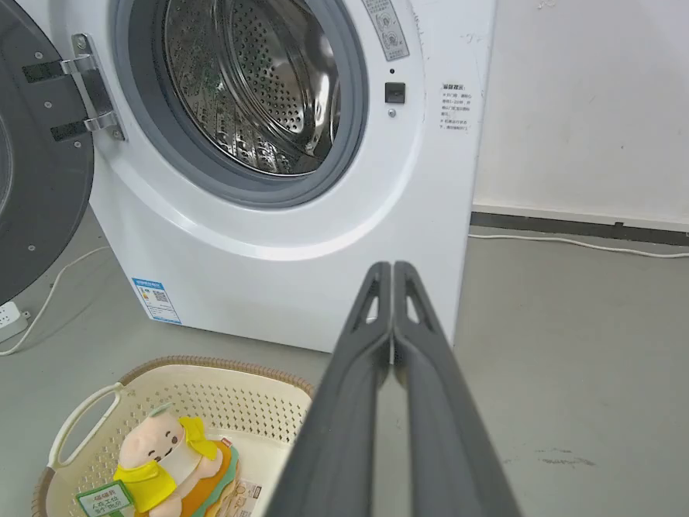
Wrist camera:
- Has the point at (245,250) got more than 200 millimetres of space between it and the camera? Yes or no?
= Yes.
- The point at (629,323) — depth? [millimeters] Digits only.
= 717
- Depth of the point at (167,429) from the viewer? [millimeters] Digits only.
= 485
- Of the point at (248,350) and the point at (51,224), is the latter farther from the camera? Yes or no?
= No.
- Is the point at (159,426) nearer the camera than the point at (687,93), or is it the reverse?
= point at (159,426)
